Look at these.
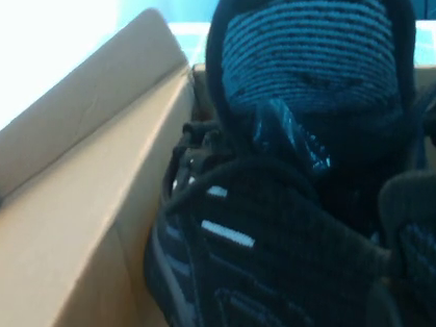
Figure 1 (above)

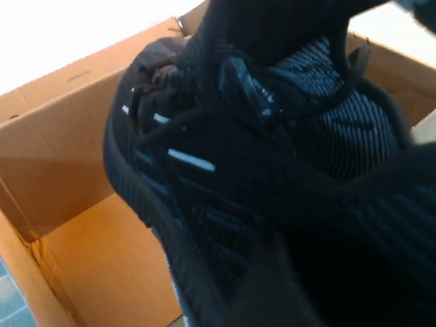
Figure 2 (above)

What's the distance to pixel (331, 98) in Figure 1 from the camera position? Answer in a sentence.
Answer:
The camera depth at pixel (331, 98) in Figure 1 is 184 millimeters.
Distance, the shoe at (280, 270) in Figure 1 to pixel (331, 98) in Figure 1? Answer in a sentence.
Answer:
The Euclidean distance from the shoe at (280, 270) in Figure 1 to pixel (331, 98) in Figure 1 measures 55 millimeters.
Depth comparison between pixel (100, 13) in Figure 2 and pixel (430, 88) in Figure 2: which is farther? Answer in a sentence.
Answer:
Between pixel (100, 13) in Figure 2 and pixel (430, 88) in Figure 2, the object deeper in the scene is pixel (100, 13) in Figure 2.
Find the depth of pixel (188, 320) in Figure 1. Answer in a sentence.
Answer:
In camera coordinates, pixel (188, 320) in Figure 1 has a depth of 162 millimeters.
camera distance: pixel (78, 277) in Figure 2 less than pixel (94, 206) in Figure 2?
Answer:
yep
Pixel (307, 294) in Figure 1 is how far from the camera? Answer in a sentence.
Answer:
The image puts pixel (307, 294) in Figure 1 at a depth of 156 millimeters.
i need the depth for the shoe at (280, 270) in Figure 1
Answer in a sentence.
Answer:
The shoe at (280, 270) in Figure 1 appears at a camera distance of 161 millimeters.
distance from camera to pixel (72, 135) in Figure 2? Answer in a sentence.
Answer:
The distance from the camera to pixel (72, 135) in Figure 2 is 349 millimeters.
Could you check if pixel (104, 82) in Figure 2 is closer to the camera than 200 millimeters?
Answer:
nope
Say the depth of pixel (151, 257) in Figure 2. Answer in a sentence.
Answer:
Seen from the camera, pixel (151, 257) in Figure 2 lies at a depth of 367 millimeters.
